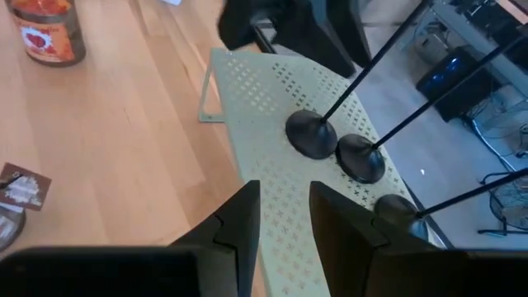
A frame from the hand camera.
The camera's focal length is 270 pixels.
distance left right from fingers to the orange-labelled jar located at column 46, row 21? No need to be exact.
About 29 cm to the left, I think.
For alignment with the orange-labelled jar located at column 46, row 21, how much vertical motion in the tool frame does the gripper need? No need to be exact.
The orange-labelled jar located at column 46, row 21 is 9 cm up.
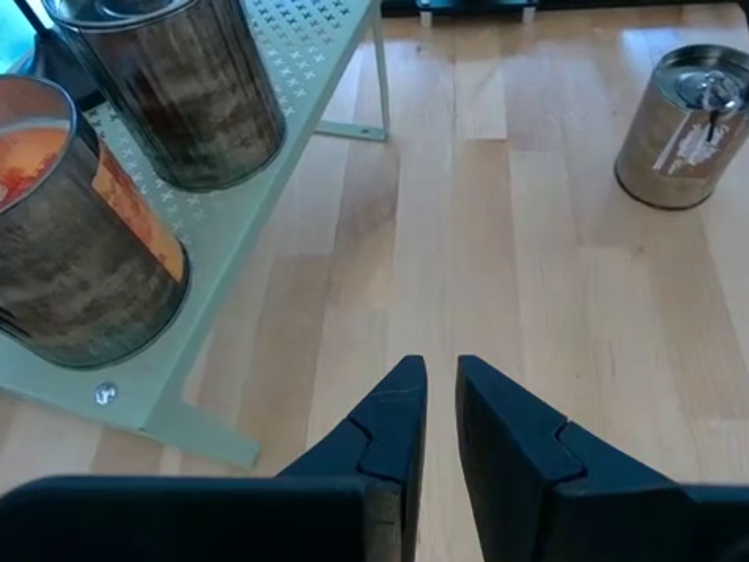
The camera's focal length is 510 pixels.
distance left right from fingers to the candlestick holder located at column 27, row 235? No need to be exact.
About 12 cm to the left, I think.
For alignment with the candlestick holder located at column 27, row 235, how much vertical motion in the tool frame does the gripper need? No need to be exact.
The candlestick holder located at column 27, row 235 is 2 cm up.
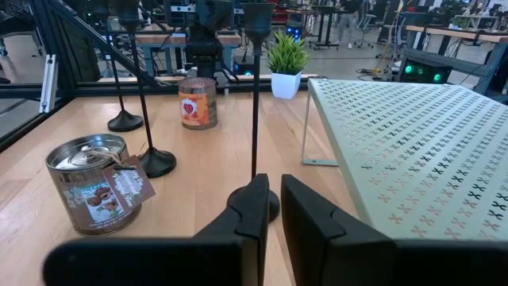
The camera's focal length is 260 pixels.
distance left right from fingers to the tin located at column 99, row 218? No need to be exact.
About 17 cm to the left, I think.
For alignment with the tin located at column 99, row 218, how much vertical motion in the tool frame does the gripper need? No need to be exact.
The tin located at column 99, row 218 is 12 cm down.
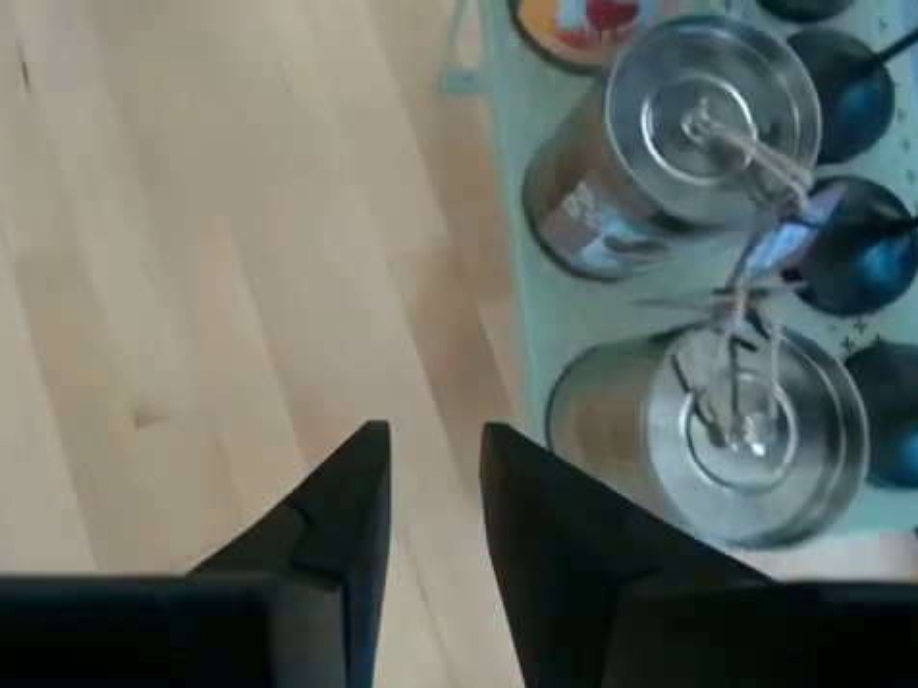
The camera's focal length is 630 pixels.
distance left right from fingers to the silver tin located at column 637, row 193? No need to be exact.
About 7 cm to the right, I think.
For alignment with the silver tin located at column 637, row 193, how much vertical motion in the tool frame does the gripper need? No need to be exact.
The silver tin located at column 637, row 193 is 3 cm up.
